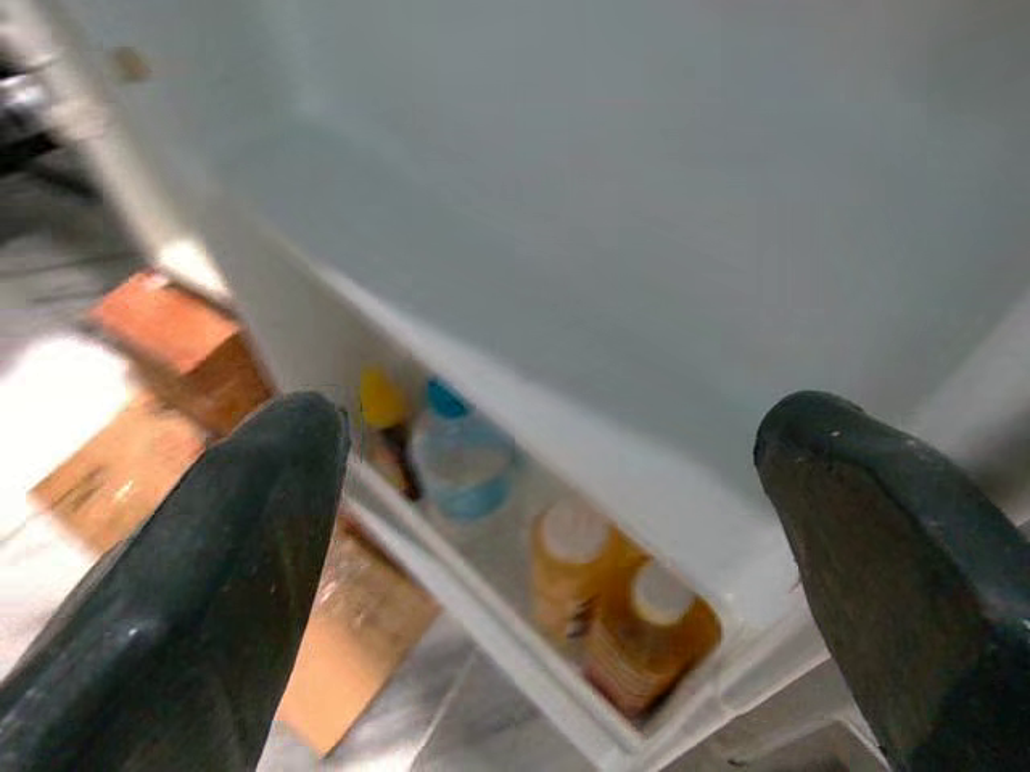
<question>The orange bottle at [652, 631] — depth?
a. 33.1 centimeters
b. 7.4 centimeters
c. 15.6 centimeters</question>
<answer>a</answer>
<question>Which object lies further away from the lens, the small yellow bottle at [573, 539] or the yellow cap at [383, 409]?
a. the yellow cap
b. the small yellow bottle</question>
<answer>a</answer>
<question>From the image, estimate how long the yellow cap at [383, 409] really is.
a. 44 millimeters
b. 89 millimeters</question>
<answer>a</answer>
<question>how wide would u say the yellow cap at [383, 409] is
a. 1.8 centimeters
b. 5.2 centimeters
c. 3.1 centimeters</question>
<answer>c</answer>
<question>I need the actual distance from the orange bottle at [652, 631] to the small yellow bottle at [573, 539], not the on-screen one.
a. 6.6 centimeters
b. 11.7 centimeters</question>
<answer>a</answer>
